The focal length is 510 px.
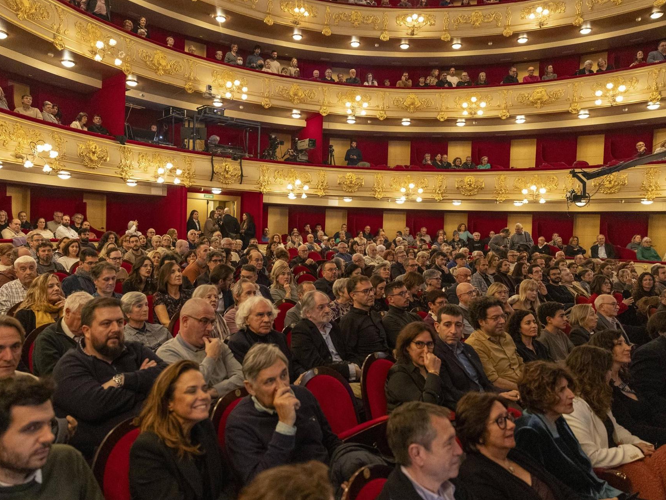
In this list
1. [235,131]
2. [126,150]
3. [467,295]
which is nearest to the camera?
[467,295]

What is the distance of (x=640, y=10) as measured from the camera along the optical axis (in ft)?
49.5

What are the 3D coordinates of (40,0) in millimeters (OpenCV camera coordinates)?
(-5897, -5031, 10084)

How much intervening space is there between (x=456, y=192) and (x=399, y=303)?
1353 centimetres

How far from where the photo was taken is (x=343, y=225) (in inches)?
679

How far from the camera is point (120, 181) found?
494 inches

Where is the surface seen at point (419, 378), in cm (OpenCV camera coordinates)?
(49, 73, 291)

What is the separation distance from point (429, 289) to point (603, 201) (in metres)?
11.9

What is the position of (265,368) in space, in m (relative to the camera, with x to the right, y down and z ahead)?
(-0.28, 0.49, 2.11)

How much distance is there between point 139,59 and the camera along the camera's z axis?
12955 mm

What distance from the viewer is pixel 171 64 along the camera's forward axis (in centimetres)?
1372

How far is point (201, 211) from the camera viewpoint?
52.1 ft

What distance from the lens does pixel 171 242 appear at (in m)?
9.24

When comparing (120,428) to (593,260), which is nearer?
(120,428)

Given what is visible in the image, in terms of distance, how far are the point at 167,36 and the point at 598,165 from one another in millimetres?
13197

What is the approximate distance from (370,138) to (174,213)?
8.58 metres

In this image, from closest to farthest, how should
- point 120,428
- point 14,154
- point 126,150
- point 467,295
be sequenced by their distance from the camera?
point 120,428
point 467,295
point 14,154
point 126,150

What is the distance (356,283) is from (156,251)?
3.49m

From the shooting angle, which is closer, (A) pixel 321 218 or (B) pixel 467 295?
(B) pixel 467 295

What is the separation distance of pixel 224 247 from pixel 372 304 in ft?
14.6

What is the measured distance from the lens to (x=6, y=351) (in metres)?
2.09

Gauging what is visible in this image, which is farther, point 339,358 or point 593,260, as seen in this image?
point 593,260

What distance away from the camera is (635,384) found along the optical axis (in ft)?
11.3
